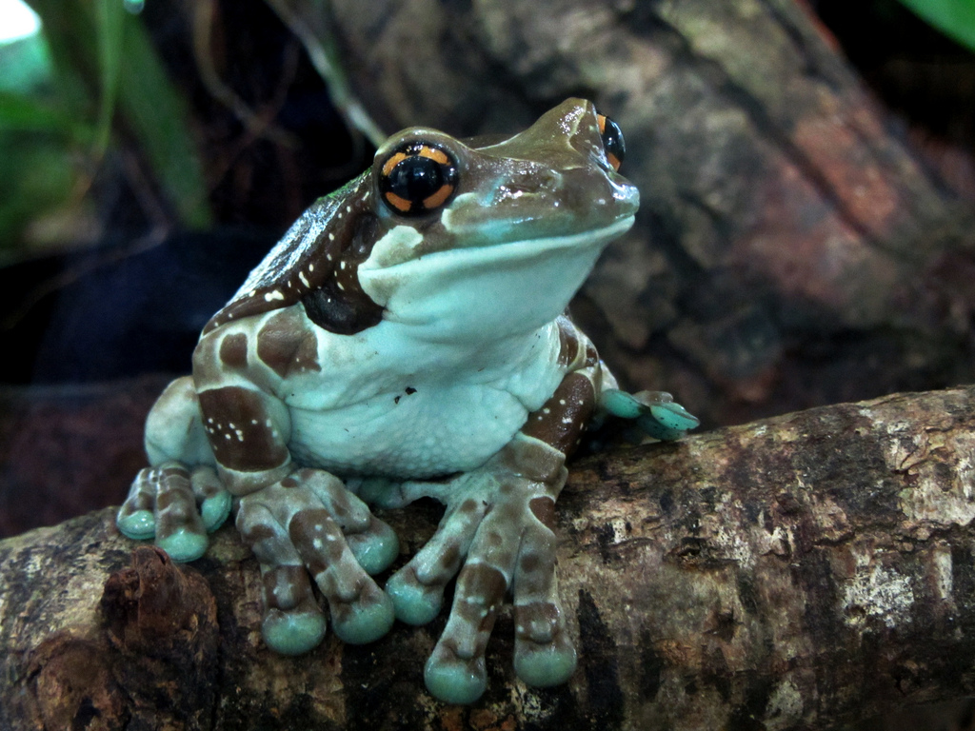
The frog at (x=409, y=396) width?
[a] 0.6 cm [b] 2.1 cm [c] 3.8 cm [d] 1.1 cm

c

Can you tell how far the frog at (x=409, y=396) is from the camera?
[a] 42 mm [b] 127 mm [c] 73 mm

b

